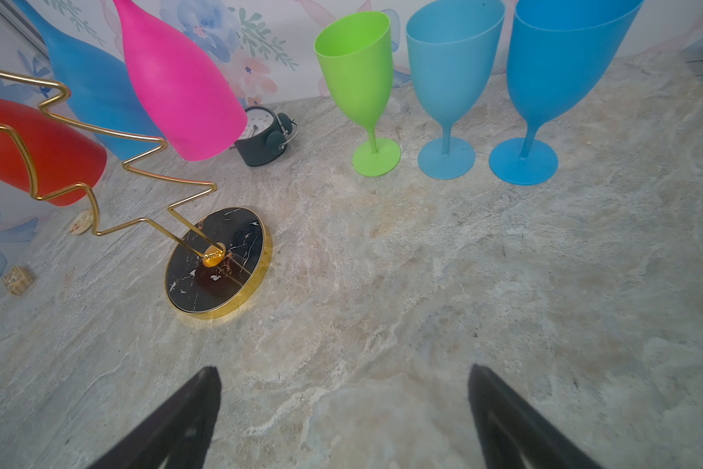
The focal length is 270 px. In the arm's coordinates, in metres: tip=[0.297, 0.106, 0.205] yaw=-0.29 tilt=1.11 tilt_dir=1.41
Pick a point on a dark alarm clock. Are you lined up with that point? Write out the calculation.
Dark alarm clock: pixel (266, 136)
Spot straight below the gripper: (395, 413)
Error right in the image ~ -0.161 m
Error up in the image ~ 0.357 m
Image right, in the arm's axes = (cos(yaw), sin(yaw)) = (cos(-0.29), sin(-0.29)) = (0.958, -0.286)
Image up, in the arm's axes = (-sin(yaw), cos(yaw)) = (0.286, 0.958)
Move = error right * image right + error up * image up = -0.161 * (0.958, -0.286) + 0.357 * (0.286, 0.958) = (-0.052, 0.388) m
Goal = tip + move = (0.297, 0.106) + (-0.052, 0.388) = (0.245, 0.494) m
Length of the move = sqrt((-0.052)**2 + 0.388**2) = 0.391 m
Lined up (within 0.02 m)? 0.391 >= 0.02, so no
